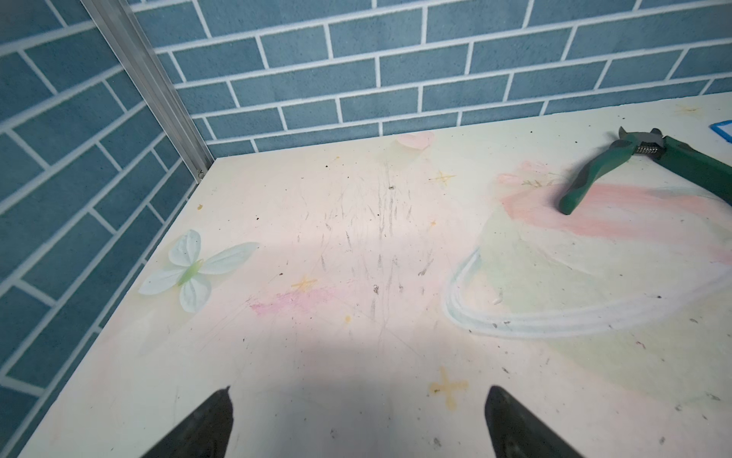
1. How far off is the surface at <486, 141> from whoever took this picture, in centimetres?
34.2
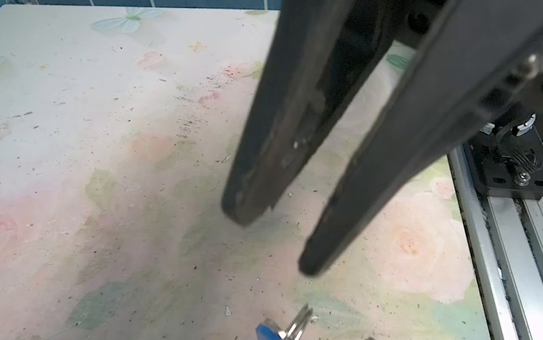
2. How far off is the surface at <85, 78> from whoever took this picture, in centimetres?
47.0
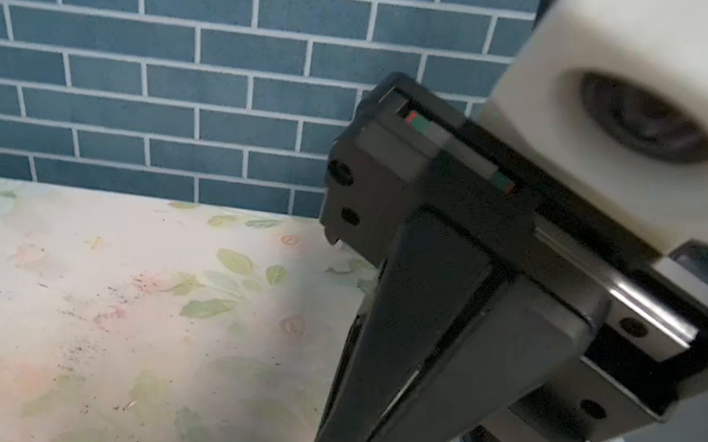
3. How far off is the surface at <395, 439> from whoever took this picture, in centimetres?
11.9
